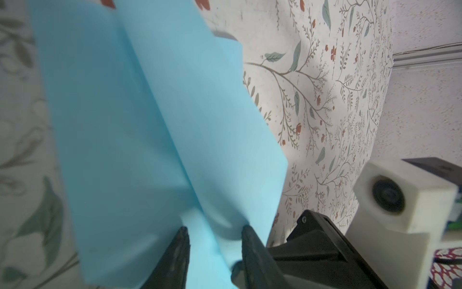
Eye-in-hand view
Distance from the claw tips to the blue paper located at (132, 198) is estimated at 2.0 inches.
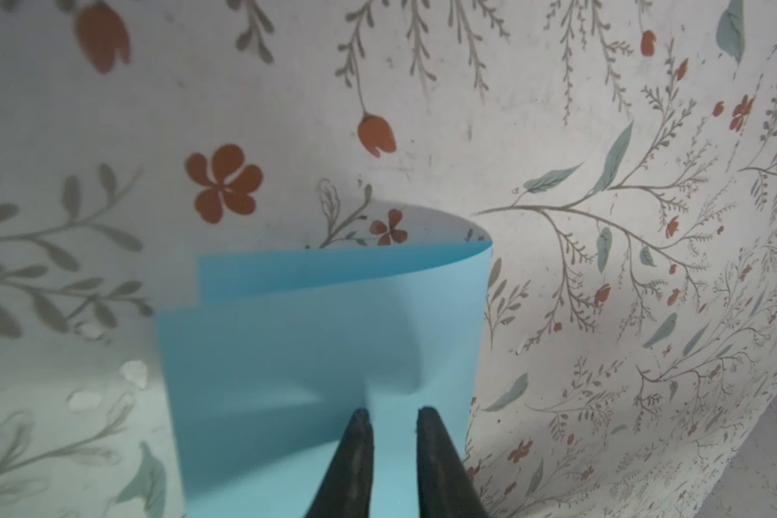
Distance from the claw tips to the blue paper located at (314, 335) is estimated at 1.4 inches.
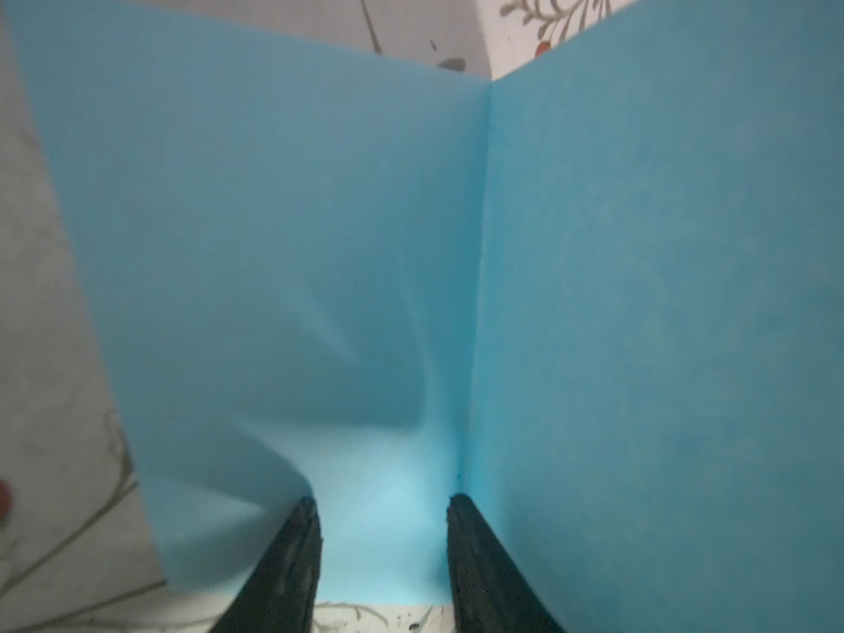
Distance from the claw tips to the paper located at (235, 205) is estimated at 3.1 inches.
